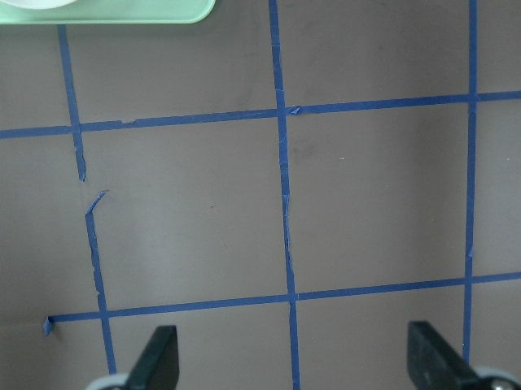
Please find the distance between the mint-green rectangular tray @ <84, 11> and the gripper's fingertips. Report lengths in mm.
425 millimetres
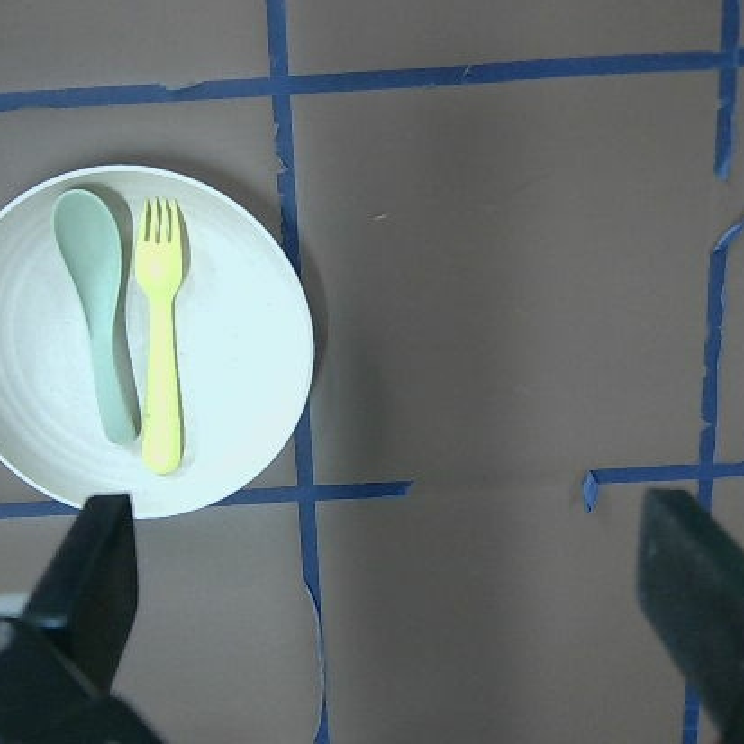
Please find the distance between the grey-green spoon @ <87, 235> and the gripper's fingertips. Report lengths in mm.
336 millimetres
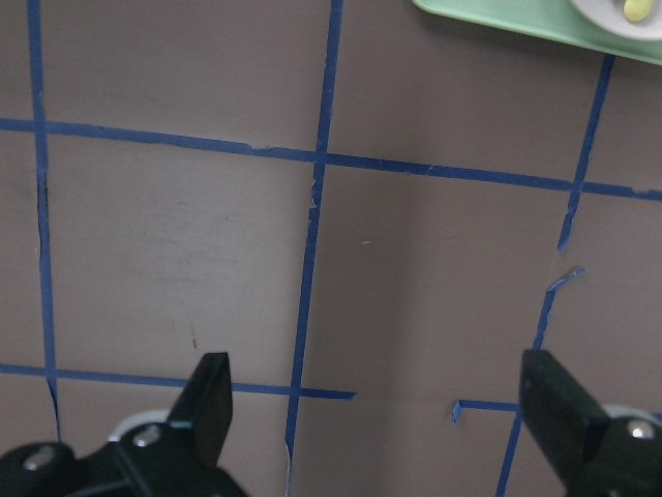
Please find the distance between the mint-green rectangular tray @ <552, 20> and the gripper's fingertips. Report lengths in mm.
377 millimetres
